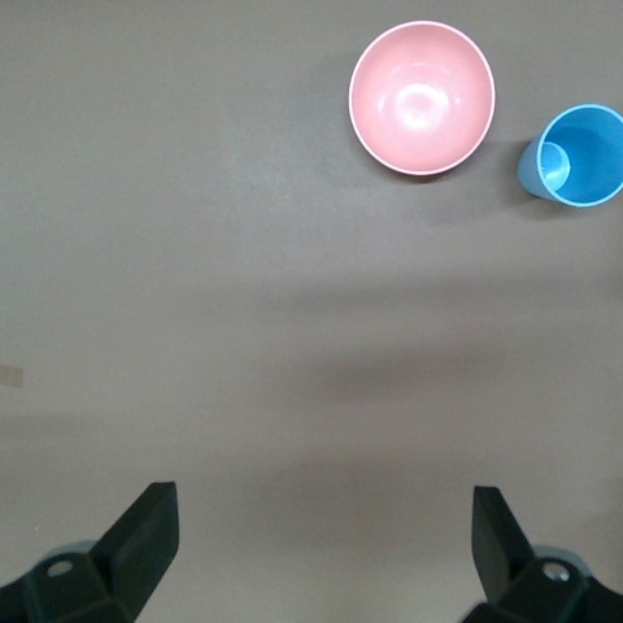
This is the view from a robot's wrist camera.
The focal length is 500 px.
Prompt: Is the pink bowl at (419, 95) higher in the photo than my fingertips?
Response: Yes.

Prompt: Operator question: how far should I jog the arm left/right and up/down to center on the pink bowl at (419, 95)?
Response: 2.8 inches to the right and 9.3 inches up.

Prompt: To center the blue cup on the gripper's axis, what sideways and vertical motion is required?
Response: It needs 9.0 inches to the right and 6.9 inches up.

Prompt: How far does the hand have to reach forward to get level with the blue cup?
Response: The blue cup: 13.5 inches.

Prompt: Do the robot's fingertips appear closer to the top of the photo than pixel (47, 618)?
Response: Yes.

